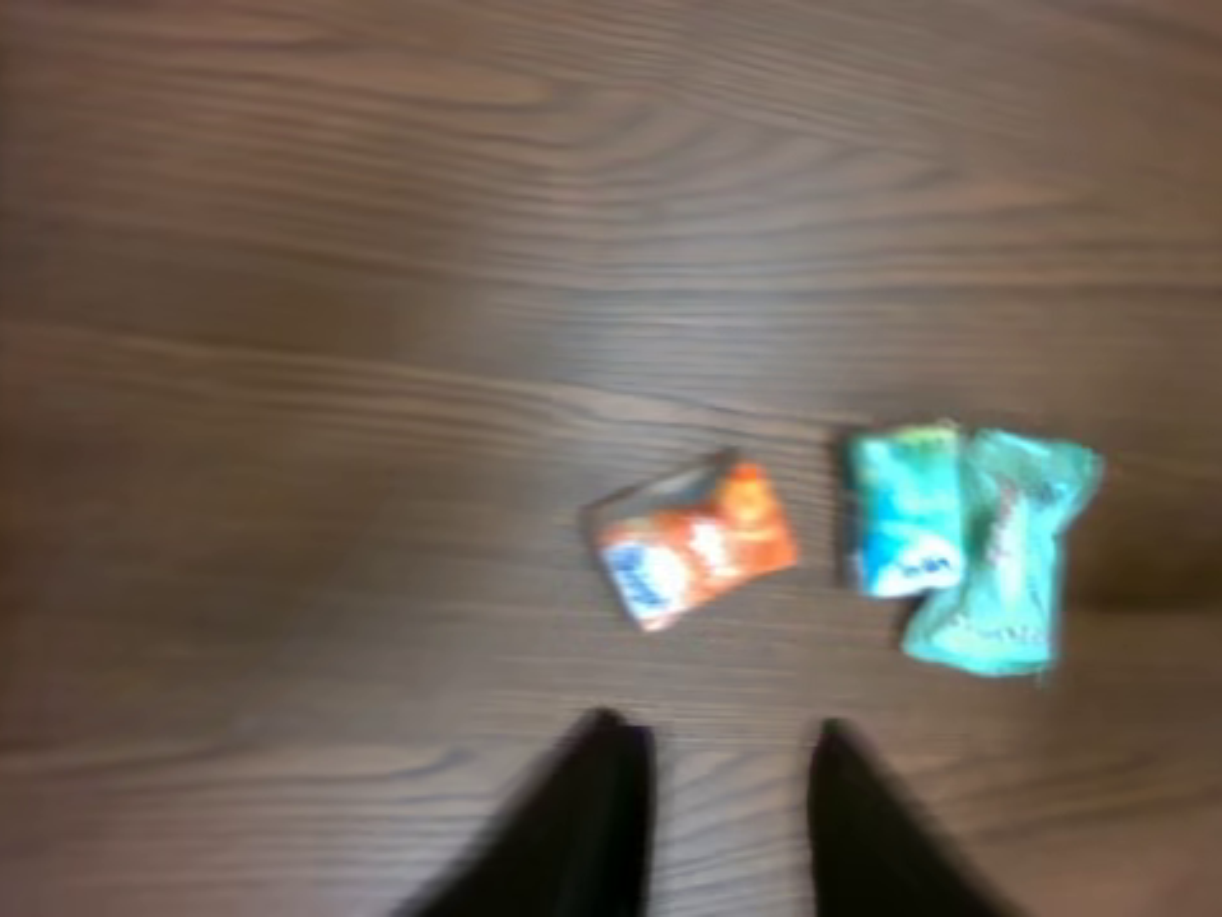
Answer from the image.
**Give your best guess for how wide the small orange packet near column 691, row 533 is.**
2.1 inches.

